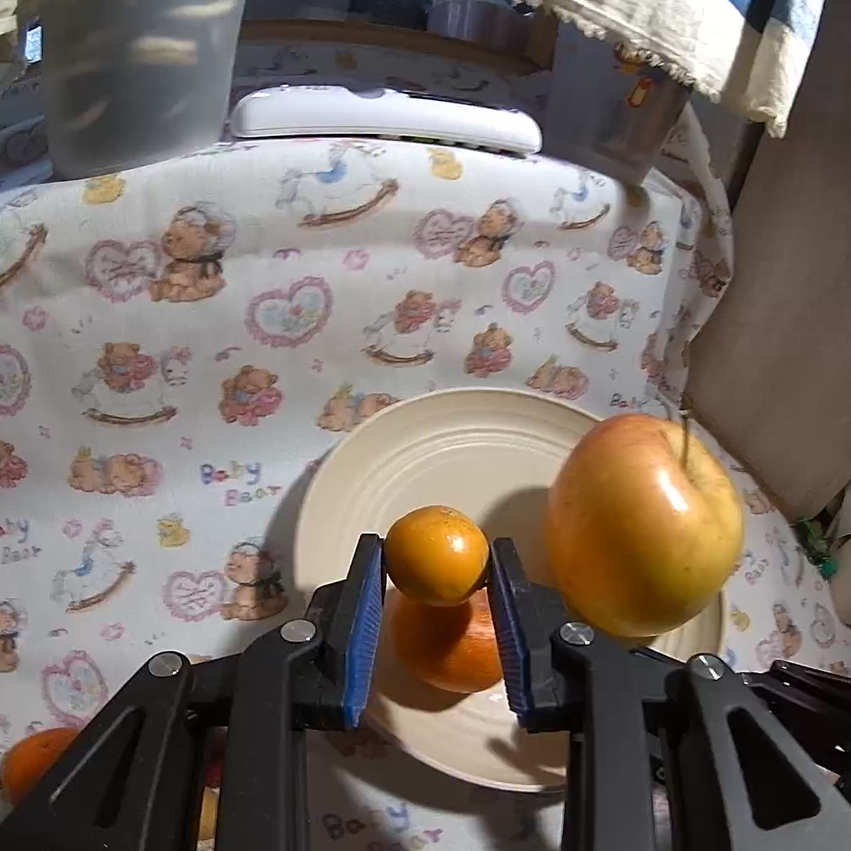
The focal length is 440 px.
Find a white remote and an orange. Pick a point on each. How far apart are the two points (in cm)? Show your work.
White remote: at (286, 108), depth ≈ 13.3 cm
Orange: at (435, 553), depth ≈ 10.8 cm
Gap across the image ≈ 16.8 cm
Depth gap = 13.3 − 10.8 = 2.5 cm
Straight-line distance = √(gap across the image² + depth gap²) = √(16.8² + 2.5²) = 17.0 cm
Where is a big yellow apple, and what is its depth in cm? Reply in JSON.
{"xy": [644, 517], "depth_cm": 13.4}
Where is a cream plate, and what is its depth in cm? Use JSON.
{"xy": [483, 451], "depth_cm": 23.1}
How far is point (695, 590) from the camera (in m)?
0.129
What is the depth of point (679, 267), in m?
0.279
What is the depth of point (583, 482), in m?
0.153
